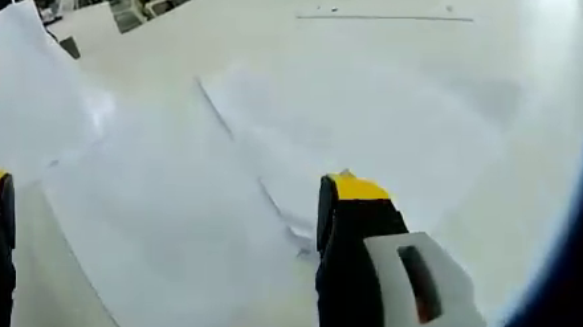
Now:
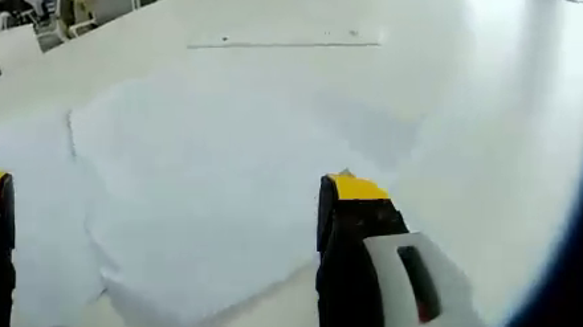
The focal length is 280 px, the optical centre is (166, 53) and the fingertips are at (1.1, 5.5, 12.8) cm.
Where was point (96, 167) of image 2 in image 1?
[250, 138]
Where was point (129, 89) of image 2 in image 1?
[255, 59]
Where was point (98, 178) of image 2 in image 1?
[257, 148]
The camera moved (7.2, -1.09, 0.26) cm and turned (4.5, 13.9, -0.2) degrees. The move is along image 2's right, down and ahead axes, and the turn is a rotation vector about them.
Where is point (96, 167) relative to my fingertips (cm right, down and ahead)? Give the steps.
In image 1: (250, 138)
Lens distortion: too large to triangulate
Depth by eye ≈ 21.3 cm
Right of the camera ≈ -5.8 cm
Down from the camera ≈ 9.4 cm
Offset = (right, down, depth) - fingertips = (-5.8, 9.4, 21.3) - (1.1, 5.5, 12.8) = (-6.9, 3.9, 8.5) cm
Would closing now pinch that exact spot? no
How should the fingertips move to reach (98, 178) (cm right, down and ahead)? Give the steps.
In image 1: (257, 148)
Lens distortion: too large to triangulate
Depth by eye ≈ 19.9 cm
Right of the camera ≈ -5.3 cm
Down from the camera ≈ 9.7 cm
Offset = (right, down, depth) - fingertips = (-5.3, 9.7, 19.9) - (1.1, 5.5, 12.8) = (-6.4, 4.2, 7.1) cm
Would closing now pinch that exact spot? no
